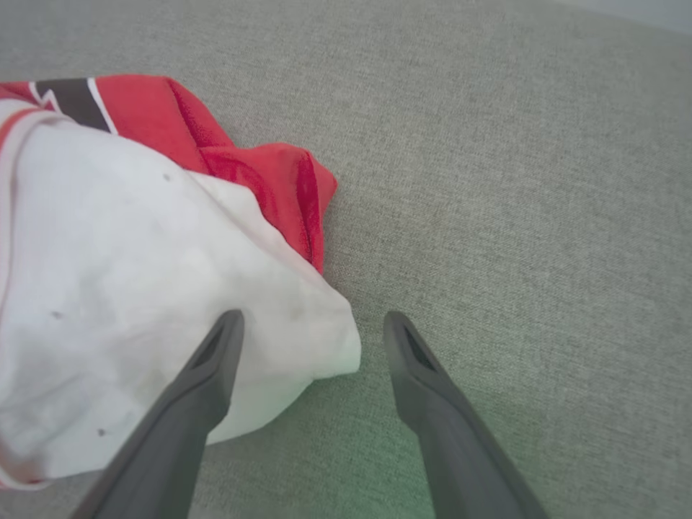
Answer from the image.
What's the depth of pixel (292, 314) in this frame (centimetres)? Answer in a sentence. From where the picture was taken, pixel (292, 314) is about 10.9 centimetres away.
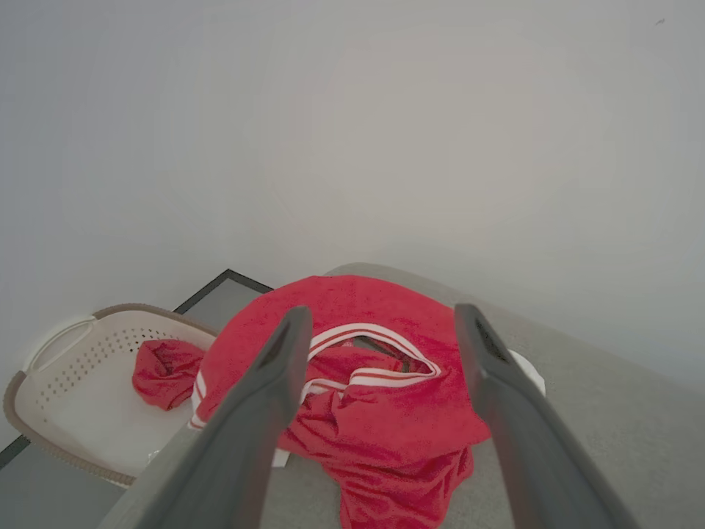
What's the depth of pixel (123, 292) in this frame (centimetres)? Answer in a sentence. From where the picture was taken, pixel (123, 292) is about 68.9 centimetres away.
